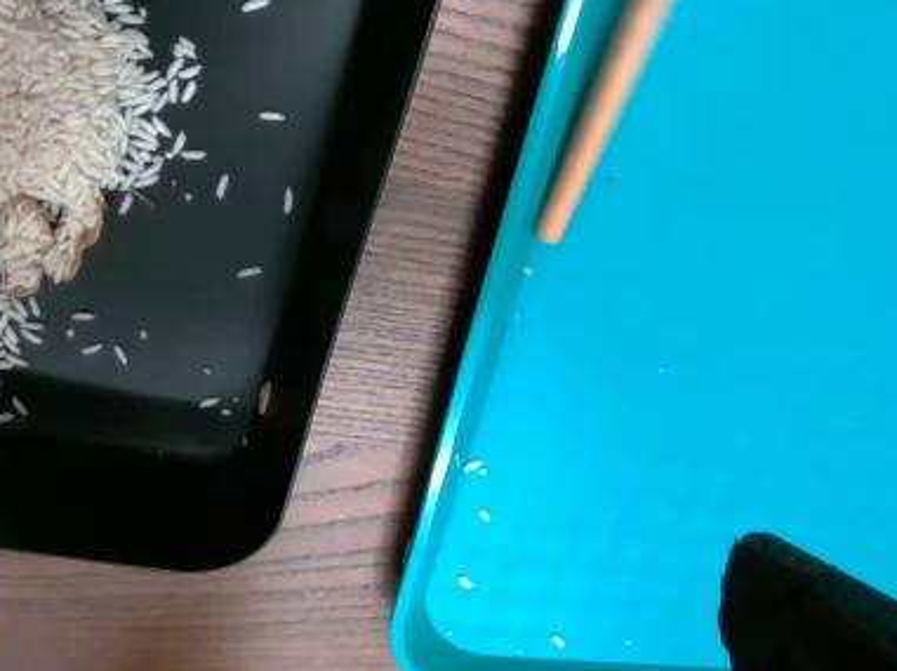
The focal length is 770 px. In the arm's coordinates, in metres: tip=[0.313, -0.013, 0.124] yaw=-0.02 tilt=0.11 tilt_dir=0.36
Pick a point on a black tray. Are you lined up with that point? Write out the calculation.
Black tray: pixel (135, 479)
Going straight down, the gripper lands at: (312, 234)
Error right in the picture ≈ -0.055 m
Error up in the picture ≈ -0.078 m
Picture right, in the arm's axes = (cos(yaw), sin(yaw)) = (cos(-0.02), sin(-0.02)) = (1.000, -0.020)
Picture up, in the arm's axes = (-sin(yaw), cos(yaw)) = (0.020, 1.000)
Move = error right × picture right + error up × picture up = -0.055 × (1.000, -0.020) + (-0.078) × (0.020, 1.000) = (-0.057, -0.077) m
Target = tip + move = (0.313, -0.013) + (-0.057, -0.077) = (0.256, -0.090) m
Length of the move = √((-0.057)² + (-0.077)²) = 0.096 m
Lined up (within 0.02 m)? 0.096 ≥ 0.02, so no
